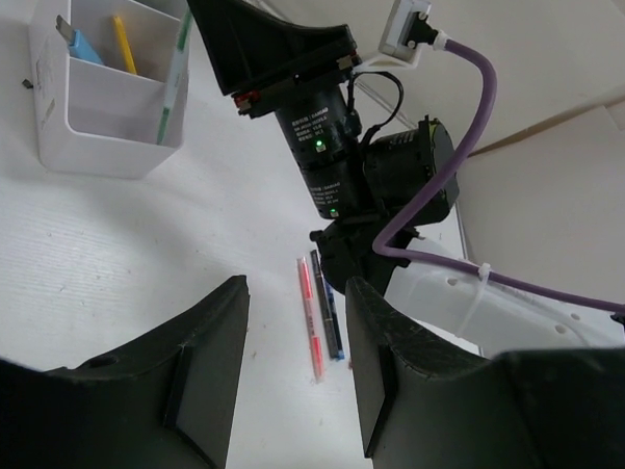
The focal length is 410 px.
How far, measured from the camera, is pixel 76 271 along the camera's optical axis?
331 millimetres

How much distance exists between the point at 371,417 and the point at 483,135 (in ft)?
3.320

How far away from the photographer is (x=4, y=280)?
29.4cm

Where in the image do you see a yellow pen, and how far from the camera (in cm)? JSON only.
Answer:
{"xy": [125, 44], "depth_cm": 32.6}

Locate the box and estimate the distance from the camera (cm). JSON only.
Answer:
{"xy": [101, 139], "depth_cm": 30.6}

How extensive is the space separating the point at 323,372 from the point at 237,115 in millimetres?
338

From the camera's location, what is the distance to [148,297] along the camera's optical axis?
1.203 ft

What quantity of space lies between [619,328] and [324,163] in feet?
0.842

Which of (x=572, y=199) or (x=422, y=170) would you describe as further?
(x=572, y=199)

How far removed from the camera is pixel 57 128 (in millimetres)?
298

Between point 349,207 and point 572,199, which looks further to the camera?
point 572,199

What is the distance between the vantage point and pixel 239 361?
0.430ft

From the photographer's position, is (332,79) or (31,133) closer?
(332,79)

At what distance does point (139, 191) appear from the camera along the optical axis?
0.391 m

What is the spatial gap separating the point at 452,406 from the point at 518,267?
37.57 inches

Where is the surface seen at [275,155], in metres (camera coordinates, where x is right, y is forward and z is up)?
(-0.050, 0.546, 0.105)

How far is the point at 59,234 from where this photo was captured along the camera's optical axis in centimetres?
33.0

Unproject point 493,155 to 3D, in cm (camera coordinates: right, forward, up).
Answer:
(45.4, 101.9, 19.8)

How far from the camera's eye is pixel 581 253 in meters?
0.821
